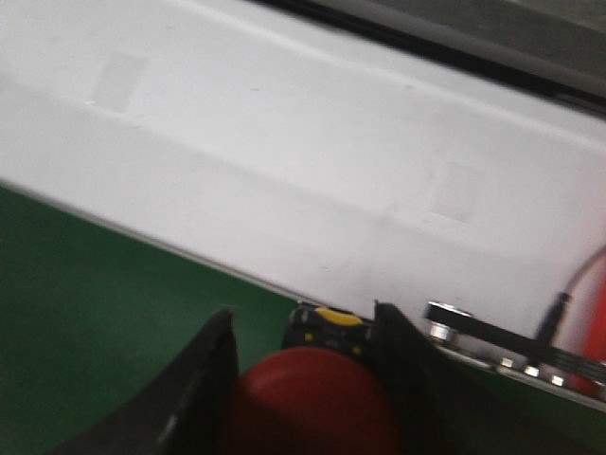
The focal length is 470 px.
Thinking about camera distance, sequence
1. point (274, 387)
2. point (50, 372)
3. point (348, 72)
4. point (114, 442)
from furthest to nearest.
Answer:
point (348, 72) > point (50, 372) > point (274, 387) > point (114, 442)

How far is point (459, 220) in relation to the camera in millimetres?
328

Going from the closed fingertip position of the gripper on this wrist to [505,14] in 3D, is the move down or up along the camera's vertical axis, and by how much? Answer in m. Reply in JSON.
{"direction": "up", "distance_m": 0.145}

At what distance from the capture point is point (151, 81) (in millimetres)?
358

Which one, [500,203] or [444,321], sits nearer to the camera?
[444,321]

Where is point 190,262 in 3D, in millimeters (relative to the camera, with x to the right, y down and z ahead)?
(-61, 25, 262)

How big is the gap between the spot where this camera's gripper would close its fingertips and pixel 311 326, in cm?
0.7

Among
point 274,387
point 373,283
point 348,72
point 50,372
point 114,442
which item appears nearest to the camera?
point 114,442

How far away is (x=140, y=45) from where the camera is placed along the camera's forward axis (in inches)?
14.31

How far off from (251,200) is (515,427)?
0.283m

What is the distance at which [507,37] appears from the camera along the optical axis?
28.2cm

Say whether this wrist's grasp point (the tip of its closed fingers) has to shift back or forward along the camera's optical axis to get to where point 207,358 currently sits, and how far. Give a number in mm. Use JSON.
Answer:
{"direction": "back", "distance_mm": 27}

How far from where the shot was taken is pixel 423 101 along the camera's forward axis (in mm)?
344

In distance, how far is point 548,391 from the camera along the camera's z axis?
0.240 m

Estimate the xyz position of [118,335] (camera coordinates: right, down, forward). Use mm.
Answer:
(-100, 65, 258)

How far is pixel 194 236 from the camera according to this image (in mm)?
334

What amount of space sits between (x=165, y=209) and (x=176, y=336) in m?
0.113

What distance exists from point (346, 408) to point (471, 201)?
26.9 cm

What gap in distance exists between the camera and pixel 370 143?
0.341 meters

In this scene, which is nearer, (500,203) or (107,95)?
(500,203)

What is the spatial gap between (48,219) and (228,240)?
113 mm

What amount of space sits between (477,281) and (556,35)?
15.7cm

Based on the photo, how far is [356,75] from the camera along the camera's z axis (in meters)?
0.350

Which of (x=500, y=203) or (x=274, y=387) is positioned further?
(x=500, y=203)

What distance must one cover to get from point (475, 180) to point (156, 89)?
0.245m

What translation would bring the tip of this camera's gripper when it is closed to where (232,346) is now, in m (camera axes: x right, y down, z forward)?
(-0.019, -0.002, -0.009)

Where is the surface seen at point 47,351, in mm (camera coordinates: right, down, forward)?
(-139, 74, 259)
